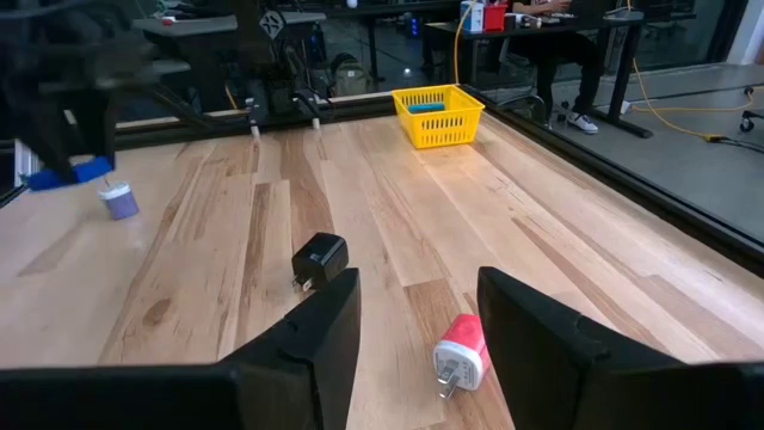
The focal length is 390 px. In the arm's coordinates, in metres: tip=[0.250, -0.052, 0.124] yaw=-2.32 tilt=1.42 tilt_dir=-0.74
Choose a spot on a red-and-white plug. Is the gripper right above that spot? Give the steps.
Red-and-white plug: at (460, 351)
Where the gripper would land: below the image
Offset right in the image: about 0.023 m
Offset up in the image: about 0.069 m
Image right, in the arm's axes = (cos(yaw), sin(yaw)) = (cos(-2.32), sin(-2.32)) = (-0.681, -0.732)
Image up, in the arm's axes = (-sin(yaw), cos(yaw)) = (0.732, -0.681)
Move = offset right * image right + offset up * image up = 0.023 * (-0.681, -0.732) + 0.069 * (0.732, -0.681) = (0.035, -0.064) m
Goal = tip + move = (0.250, -0.052) + (0.035, -0.064) = (0.285, -0.116) m
Length of the move = sqrt(0.035^2 + (-0.064)^2) = 0.073 m
Lined up (within 0.02 m)? 0.073 >= 0.02, so no
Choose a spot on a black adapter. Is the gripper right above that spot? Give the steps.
Black adapter: at (318, 258)
Where the gripper would land: below the image
Offset right in the image: about -0.075 m
Offset up in the image: about 0.169 m
Image right, in the arm's axes = (cos(yaw), sin(yaw)) = (cos(-2.32), sin(-2.32)) = (-0.681, -0.732)
Image up, in the arm's axes = (-sin(yaw), cos(yaw)) = (0.732, -0.681)
Move = offset right * image right + offset up * image up = -0.075 * (-0.681, -0.732) + 0.169 * (0.732, -0.681) = (0.175, -0.060) m
Goal = tip + move = (0.250, -0.052) + (0.175, -0.060) = (0.425, -0.112) m
Length of the move = sqrt(0.175^2 + (-0.060)^2) = 0.185 m
Lined up (within 0.02 m)? 0.185 >= 0.02, so no
